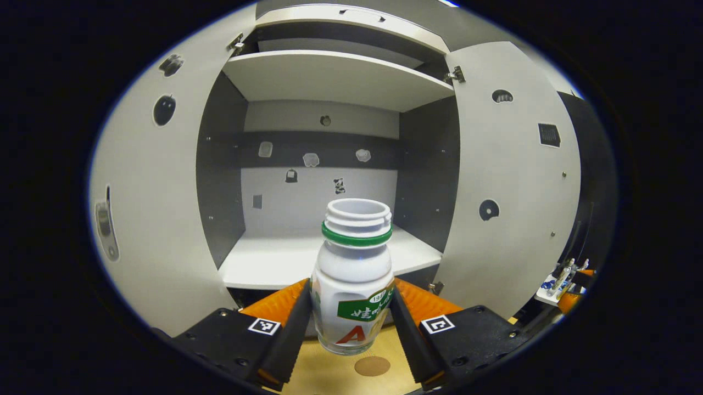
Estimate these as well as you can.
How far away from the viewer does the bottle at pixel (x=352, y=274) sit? 8.3 cm
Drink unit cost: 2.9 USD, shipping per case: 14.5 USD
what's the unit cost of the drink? 2.9 USD
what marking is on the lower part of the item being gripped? a red letter A
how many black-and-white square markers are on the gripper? two
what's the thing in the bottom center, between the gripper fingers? a white plastic bottle
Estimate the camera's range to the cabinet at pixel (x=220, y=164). 28.5 cm
